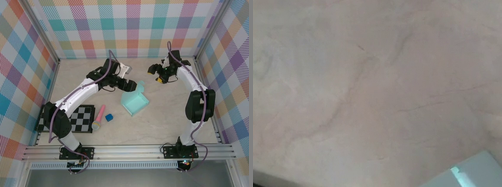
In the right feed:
Looking at this photo, what's the depth of pixel 493,27?
A. 23.2 cm
B. 14.7 cm
A.
which of pixel 434,152 and pixel 319,8 does the camera see from farther away
A. pixel 434,152
B. pixel 319,8
B.
Report the depth value at pixel 338,91.
A. 136.6 cm
B. 257.7 cm
C. 72.5 cm
D. 38.4 cm
D.
